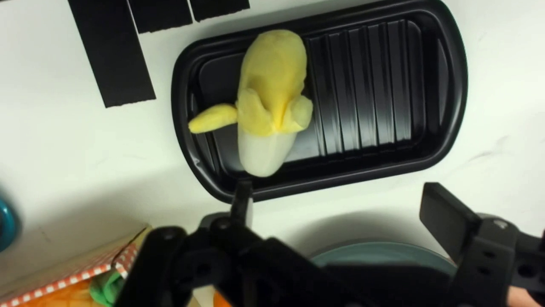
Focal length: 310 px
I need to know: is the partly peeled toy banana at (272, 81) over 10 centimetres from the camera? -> yep
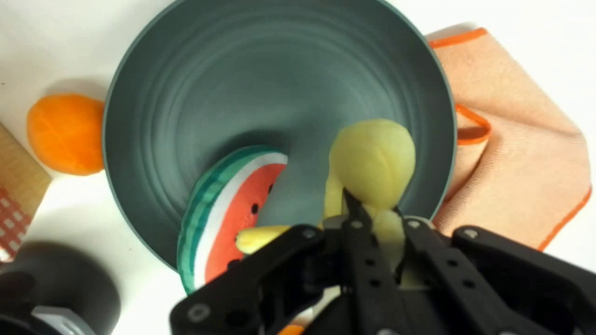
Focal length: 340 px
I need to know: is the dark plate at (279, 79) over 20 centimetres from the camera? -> yep
